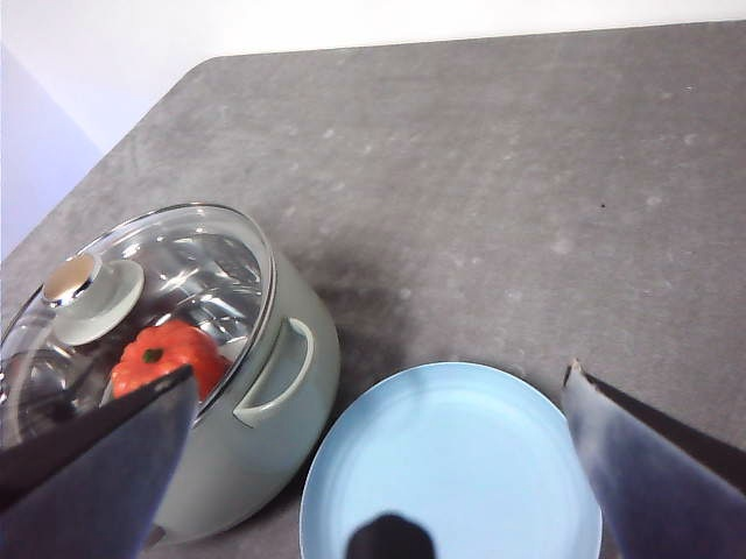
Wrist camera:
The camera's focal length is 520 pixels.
The gripper's remaining advance to be level with the orange pumpkin @ <168, 353> is two hundred thirty-eight millimetres.
Centering the tool tip on the orange pumpkin @ <168, 353> calls for a sideways translation of one hundred sixty-two millimetres to the left.
From the end effector fingertips to the plate @ <449, 466> it is two hundred seventy-four millimetres.
